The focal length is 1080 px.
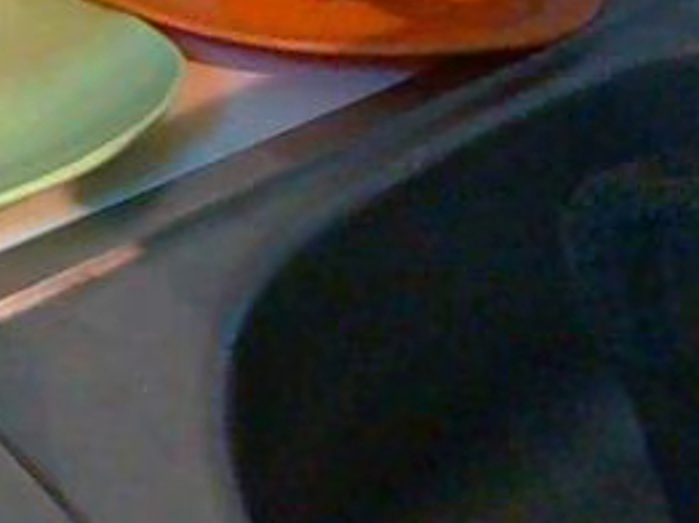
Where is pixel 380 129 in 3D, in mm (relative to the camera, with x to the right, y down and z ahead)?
(9, -41, 329)

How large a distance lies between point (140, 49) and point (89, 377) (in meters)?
0.14

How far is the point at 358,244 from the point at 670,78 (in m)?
0.16

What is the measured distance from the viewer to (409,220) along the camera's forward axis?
0.32 metres

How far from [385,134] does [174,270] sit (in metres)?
0.10

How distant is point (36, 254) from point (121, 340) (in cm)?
3.8

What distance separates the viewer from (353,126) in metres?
0.33

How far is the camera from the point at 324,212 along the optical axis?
29.3 centimetres

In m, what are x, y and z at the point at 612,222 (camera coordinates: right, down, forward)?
(0.022, -0.004, 0.099)

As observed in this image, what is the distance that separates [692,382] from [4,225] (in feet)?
0.69

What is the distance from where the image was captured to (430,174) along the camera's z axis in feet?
1.07

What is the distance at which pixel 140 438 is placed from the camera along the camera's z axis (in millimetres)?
212

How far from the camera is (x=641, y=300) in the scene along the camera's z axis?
9.5 centimetres

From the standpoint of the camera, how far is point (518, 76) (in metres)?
0.37

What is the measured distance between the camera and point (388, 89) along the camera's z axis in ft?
1.16

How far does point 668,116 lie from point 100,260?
0.23m

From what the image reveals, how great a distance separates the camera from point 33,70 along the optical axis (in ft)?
1.06

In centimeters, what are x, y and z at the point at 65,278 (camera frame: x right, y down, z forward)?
(-6.8, 0.4, 25.0)
